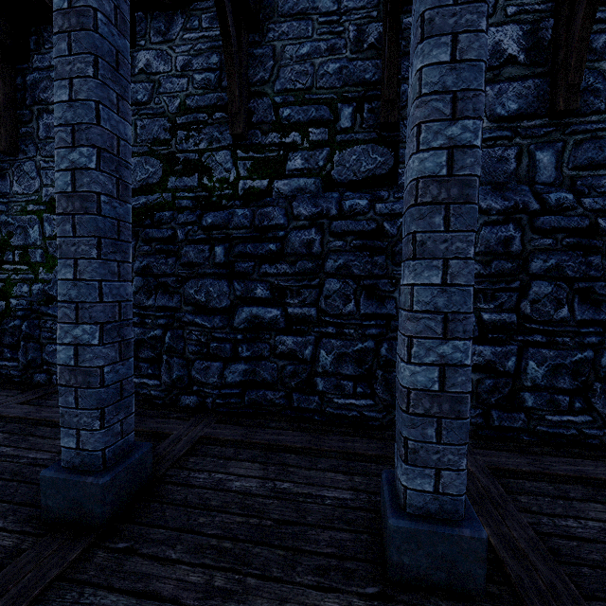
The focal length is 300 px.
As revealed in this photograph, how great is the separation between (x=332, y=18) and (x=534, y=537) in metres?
6.10

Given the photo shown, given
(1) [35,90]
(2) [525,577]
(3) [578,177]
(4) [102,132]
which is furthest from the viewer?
(1) [35,90]

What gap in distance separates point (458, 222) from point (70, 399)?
9.30 ft

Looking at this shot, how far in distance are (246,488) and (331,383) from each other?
1593 mm

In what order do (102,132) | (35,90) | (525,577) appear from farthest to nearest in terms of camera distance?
1. (35,90)
2. (102,132)
3. (525,577)

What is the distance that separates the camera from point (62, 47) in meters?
2.07

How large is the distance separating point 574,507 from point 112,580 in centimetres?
338

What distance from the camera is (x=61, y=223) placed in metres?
2.14

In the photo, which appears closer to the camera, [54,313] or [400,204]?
[400,204]

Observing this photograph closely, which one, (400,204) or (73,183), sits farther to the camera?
(400,204)

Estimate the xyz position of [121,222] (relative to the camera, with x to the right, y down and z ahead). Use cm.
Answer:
(-138, -62, 231)

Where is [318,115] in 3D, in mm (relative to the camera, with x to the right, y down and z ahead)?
(223, -2666, 4320)

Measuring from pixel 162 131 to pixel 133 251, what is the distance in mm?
1930

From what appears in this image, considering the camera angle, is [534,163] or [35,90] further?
[35,90]

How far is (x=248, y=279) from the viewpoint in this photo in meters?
4.19

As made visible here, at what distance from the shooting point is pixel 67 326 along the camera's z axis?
2162 millimetres

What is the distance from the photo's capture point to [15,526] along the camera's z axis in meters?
2.17

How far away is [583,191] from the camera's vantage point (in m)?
3.65

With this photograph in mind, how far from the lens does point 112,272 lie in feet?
7.33

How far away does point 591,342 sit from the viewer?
133 inches

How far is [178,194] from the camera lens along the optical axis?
4742mm

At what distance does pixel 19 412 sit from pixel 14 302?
2.41m

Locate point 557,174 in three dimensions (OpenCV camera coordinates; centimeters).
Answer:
(315, -159, 376)
